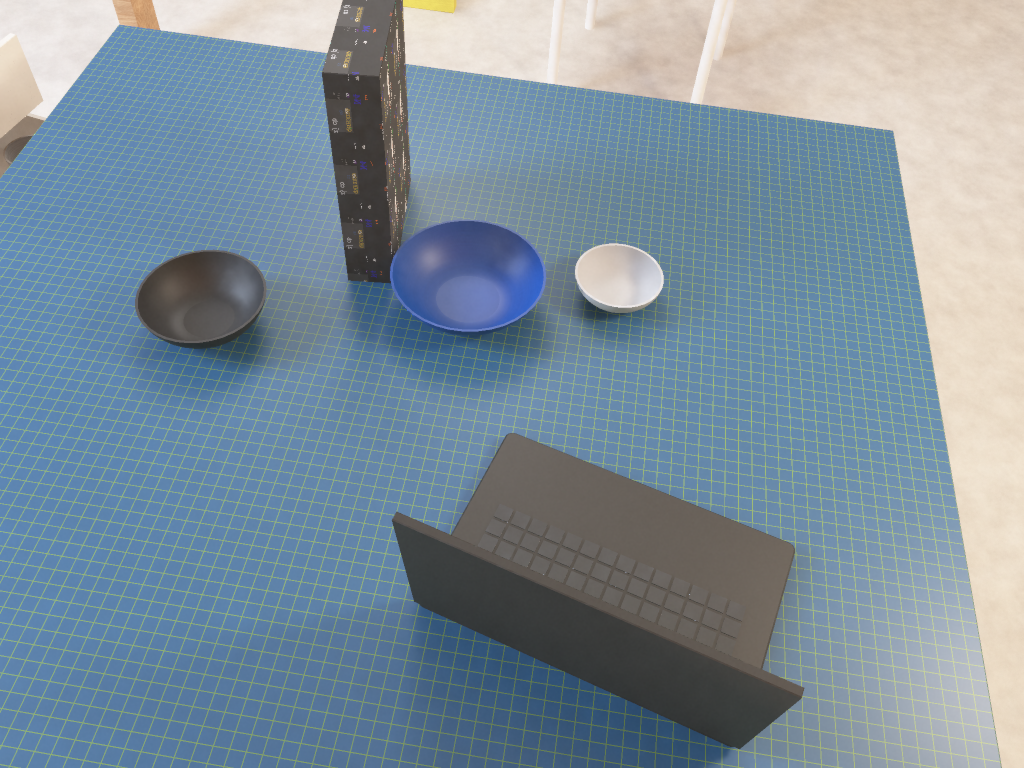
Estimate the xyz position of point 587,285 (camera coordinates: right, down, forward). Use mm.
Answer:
(95, -124, 1141)

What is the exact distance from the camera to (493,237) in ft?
3.761

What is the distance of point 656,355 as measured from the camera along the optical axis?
42.84 inches

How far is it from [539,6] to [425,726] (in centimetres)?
239.4

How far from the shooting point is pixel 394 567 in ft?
2.961

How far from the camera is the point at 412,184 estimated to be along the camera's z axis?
4.110 feet

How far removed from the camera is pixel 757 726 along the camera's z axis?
729 mm

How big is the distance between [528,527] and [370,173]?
421mm

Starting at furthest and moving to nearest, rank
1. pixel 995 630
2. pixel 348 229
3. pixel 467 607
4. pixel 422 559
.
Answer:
1. pixel 995 630
2. pixel 348 229
3. pixel 467 607
4. pixel 422 559

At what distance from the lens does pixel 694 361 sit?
3.562 ft

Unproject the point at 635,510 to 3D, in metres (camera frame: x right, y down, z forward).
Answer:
(0.128, 0.131, 0.943)

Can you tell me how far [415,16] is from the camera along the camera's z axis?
104.41 inches

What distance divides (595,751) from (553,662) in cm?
8.4

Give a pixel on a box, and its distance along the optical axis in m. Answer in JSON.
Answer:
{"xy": [369, 132], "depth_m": 0.957}

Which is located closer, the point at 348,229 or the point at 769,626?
the point at 769,626

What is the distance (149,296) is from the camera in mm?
1061

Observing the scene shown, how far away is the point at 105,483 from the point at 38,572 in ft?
0.353

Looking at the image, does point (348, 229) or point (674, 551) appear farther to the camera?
point (348, 229)
